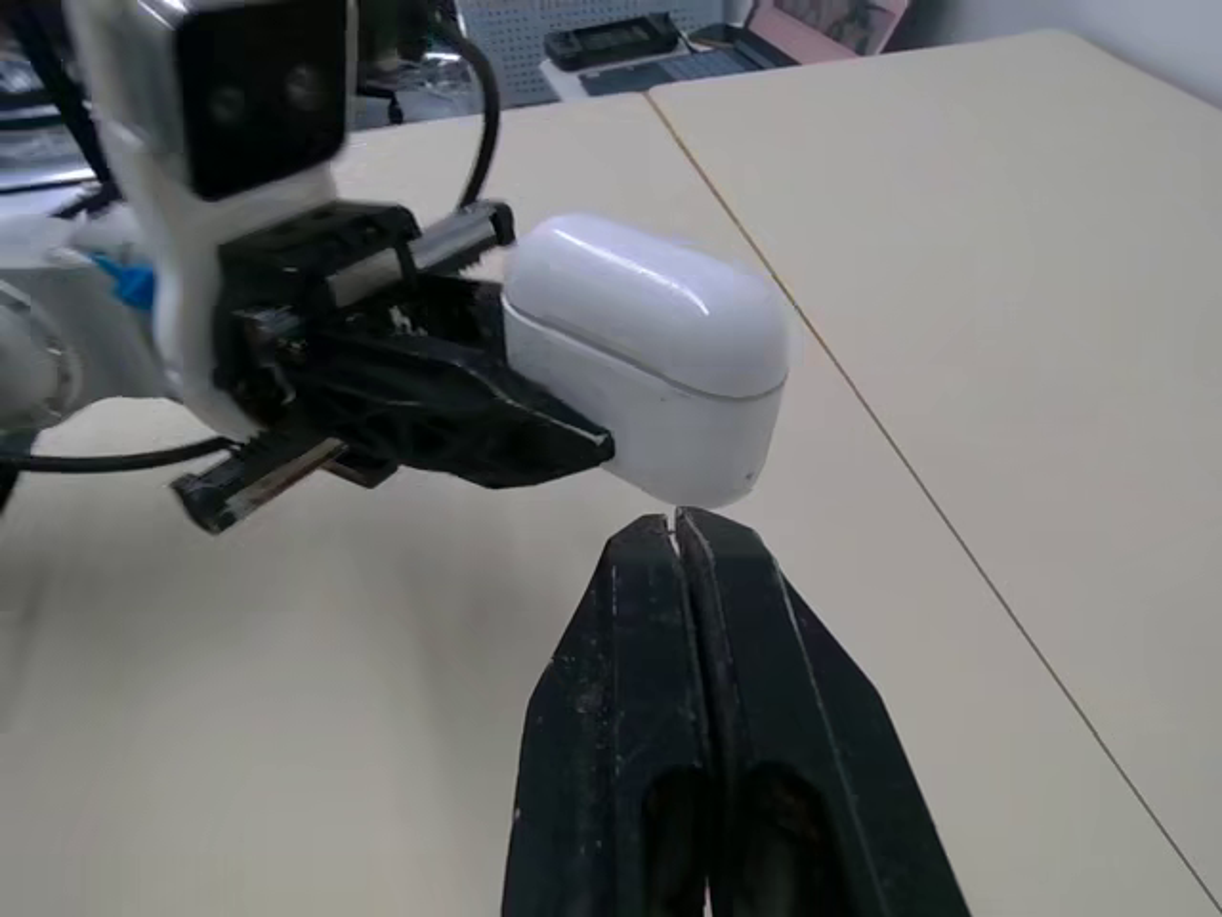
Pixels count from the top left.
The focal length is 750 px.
[INFO] width of the case: 0.031 meters
[INFO] the case length: 0.048 meters
